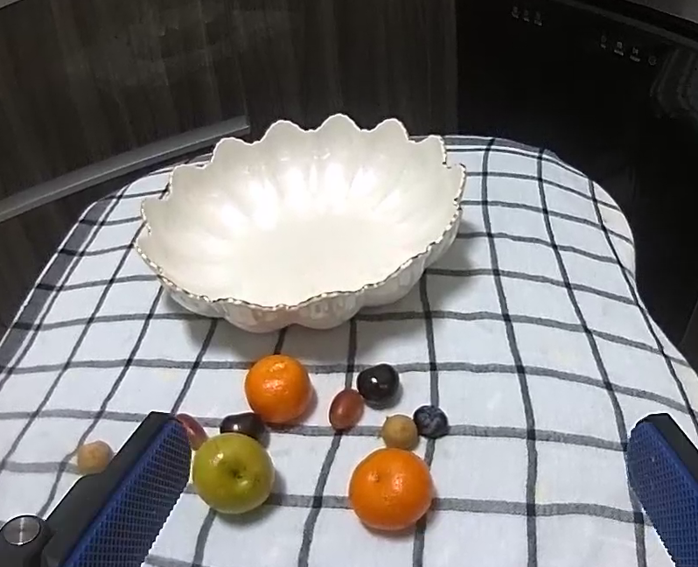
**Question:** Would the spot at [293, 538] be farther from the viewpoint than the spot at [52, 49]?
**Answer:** no

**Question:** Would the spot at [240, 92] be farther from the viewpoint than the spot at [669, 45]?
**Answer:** yes

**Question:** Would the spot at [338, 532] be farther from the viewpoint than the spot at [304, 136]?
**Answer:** no

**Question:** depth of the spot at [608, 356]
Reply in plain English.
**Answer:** Roughly 0.342 meters.

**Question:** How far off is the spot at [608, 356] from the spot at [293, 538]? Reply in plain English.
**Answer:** That's roughly 0.239 meters.

